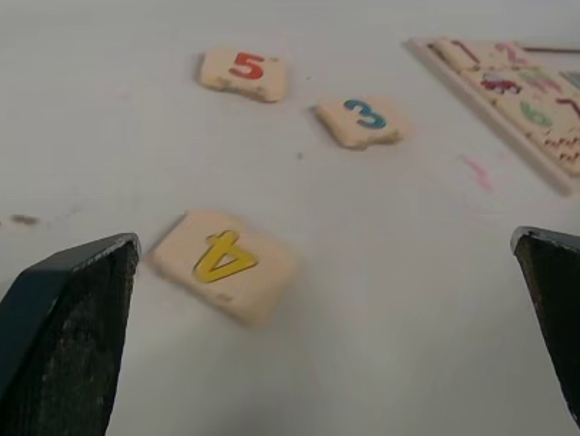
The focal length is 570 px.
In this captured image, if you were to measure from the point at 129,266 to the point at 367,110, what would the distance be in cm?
16.0

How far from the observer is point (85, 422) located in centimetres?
7.6

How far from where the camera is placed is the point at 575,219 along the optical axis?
233 millimetres

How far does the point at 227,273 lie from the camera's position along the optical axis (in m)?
0.15

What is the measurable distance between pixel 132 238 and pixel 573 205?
20.3 centimetres

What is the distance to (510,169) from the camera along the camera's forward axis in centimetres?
24.6

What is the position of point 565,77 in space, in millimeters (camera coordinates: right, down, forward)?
(164, -84, 334)

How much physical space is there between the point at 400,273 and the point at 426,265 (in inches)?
0.46

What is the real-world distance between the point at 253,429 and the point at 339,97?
156mm

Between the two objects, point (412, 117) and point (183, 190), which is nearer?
point (183, 190)

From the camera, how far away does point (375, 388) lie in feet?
0.48

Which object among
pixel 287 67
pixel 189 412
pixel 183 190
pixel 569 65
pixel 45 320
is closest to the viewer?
pixel 45 320

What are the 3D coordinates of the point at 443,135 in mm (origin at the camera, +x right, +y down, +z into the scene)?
(68, -37, 250)

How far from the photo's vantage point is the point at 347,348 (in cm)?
15.3

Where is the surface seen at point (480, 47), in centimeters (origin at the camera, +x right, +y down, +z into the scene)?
(11.1, -10.0, 32.6)

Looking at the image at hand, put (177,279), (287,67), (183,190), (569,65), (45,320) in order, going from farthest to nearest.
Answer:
1. (569,65)
2. (287,67)
3. (183,190)
4. (177,279)
5. (45,320)

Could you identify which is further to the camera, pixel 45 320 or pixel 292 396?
pixel 292 396

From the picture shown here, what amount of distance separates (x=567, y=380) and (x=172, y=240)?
103 millimetres

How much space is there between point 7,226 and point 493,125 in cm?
21.6

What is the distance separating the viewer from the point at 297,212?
185mm

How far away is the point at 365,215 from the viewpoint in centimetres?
19.5

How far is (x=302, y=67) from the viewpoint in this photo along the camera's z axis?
25.5 cm

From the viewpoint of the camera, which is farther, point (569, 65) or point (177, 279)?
point (569, 65)
